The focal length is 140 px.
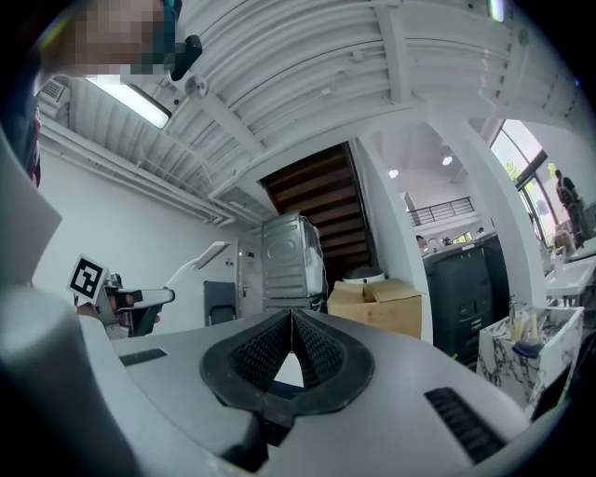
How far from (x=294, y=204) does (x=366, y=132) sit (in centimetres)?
139.1

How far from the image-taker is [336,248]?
2.598 metres

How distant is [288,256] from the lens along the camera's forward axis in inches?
51.62

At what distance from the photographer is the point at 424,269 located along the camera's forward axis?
2.485 feet

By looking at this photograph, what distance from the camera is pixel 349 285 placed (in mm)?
1244

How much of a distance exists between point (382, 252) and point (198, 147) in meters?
2.821

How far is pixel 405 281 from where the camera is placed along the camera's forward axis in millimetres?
935

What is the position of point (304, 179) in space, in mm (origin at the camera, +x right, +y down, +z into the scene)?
(78, -821, 1888)

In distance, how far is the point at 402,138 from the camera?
10.216 ft

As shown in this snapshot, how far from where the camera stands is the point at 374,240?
2365 mm

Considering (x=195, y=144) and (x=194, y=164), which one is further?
(x=194, y=164)

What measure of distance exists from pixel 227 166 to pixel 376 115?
1.893 metres

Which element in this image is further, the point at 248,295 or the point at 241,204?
the point at 248,295

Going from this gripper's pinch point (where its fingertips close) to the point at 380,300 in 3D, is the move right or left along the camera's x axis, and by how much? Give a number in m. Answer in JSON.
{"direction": "right", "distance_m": 0.451}

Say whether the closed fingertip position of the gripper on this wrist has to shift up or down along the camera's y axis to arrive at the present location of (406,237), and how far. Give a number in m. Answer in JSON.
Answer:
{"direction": "up", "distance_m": 0.058}

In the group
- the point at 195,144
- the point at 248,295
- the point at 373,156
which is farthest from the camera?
the point at 248,295

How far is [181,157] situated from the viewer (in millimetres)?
1387

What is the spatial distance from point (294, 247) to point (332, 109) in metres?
1.513

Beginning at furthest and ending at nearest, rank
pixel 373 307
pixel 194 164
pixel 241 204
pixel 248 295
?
pixel 248 295
pixel 241 204
pixel 194 164
pixel 373 307

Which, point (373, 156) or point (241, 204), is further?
point (241, 204)

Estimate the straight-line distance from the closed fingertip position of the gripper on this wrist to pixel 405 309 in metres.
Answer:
0.808

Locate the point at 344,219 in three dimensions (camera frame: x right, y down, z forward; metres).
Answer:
(0.730, -0.294, 2.178)

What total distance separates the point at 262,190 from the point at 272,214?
32.94 inches

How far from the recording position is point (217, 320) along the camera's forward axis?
1.862 m

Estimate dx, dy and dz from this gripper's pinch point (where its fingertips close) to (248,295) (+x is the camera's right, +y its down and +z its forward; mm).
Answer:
(-1028, 1143, 2579)

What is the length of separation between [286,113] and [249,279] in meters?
2.893

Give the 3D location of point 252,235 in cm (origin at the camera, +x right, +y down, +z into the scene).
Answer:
(-109.1, -6.0, 326.7)
